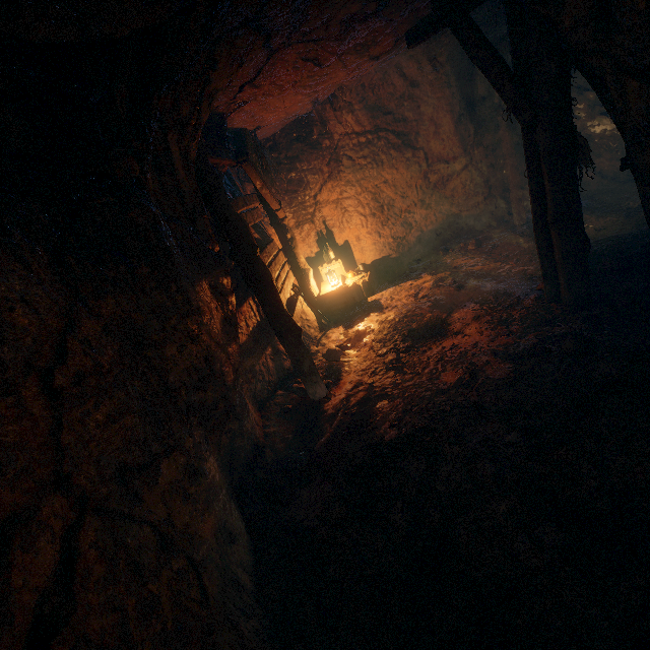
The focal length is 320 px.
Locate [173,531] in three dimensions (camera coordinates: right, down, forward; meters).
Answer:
(-1.22, 1.66, 2.61)

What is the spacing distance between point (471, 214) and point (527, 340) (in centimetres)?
598

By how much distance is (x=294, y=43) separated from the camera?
13.2 ft

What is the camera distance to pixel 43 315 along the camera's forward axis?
2127 mm

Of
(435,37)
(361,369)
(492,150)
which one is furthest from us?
(492,150)

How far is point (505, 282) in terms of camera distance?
20.7 ft

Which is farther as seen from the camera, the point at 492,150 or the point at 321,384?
the point at 492,150

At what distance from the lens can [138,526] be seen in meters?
2.28

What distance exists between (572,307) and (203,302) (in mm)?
5116

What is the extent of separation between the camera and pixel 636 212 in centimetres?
650

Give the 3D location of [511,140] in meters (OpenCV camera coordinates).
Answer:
(4.48, -4.43, 7.81)

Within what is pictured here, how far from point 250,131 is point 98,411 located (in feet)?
22.3

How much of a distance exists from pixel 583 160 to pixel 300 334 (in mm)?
4383

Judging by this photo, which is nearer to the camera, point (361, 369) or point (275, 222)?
point (361, 369)

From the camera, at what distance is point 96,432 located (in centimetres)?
225

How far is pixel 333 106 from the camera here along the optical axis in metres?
7.54

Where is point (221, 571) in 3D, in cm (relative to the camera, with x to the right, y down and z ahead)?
(-91, 217, 286)

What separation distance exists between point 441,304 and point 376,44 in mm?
4379

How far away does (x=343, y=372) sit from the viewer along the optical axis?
19.3ft

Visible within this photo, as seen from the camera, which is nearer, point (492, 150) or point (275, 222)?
point (275, 222)

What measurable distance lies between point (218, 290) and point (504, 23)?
7.67 meters

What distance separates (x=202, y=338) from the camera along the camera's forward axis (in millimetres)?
3818

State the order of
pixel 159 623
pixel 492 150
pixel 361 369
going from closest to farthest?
pixel 159 623
pixel 361 369
pixel 492 150
